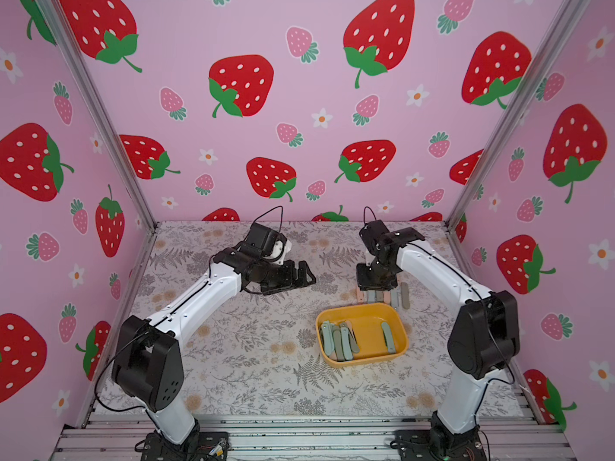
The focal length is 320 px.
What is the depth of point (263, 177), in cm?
110.4
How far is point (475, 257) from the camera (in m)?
1.132
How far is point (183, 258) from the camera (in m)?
1.133
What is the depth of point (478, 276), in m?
1.118
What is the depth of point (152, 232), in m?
1.248
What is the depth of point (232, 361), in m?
0.893
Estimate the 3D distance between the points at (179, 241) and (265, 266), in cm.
59.2
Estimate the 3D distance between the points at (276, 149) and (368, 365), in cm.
72.0
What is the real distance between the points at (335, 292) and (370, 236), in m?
0.324
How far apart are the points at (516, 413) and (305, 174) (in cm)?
91.2
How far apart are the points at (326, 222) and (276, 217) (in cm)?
19.9
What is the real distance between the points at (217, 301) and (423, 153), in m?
0.867
